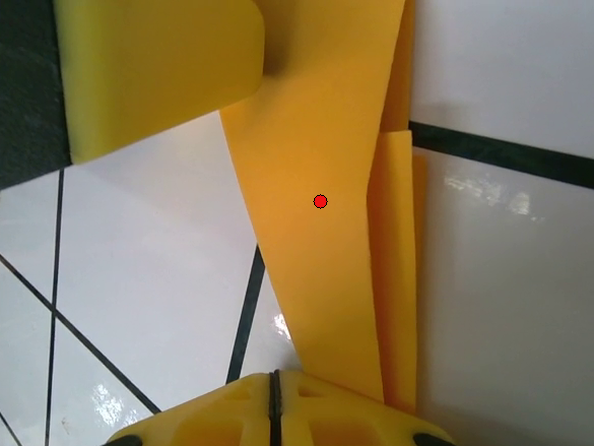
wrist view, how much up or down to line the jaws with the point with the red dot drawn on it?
45 millimetres up relative to the gripper axis.
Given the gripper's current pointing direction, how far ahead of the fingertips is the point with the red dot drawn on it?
Close to 7 millimetres.
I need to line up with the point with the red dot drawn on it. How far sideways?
8 millimetres to the right or so.
